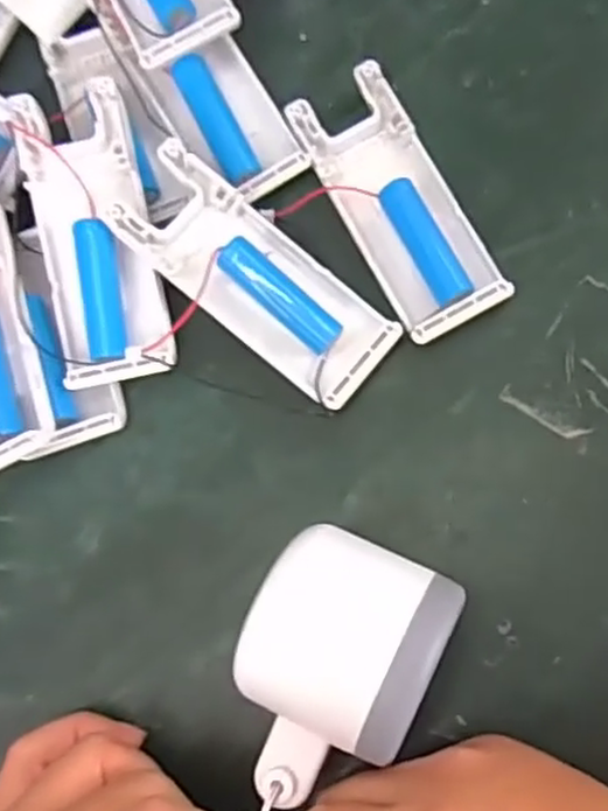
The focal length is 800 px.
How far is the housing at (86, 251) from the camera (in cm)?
29.0
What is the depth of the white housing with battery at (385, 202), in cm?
29.4
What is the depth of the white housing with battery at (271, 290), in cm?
28.6
